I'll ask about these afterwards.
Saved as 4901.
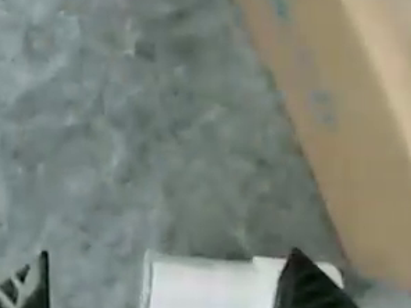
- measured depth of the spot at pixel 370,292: 151 mm
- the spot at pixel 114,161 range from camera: 147 mm
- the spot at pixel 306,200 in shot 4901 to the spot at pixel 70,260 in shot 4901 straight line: 57 mm
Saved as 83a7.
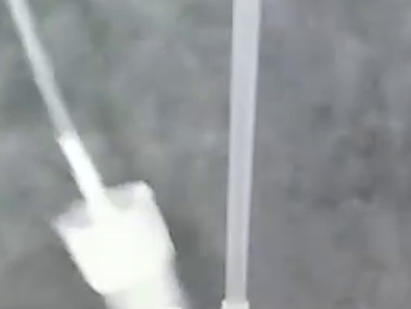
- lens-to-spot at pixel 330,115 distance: 185 mm
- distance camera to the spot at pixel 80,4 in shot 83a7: 176 mm
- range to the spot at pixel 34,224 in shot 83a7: 184 mm
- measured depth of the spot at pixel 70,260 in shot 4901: 143 mm
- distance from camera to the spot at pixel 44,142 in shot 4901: 146 mm
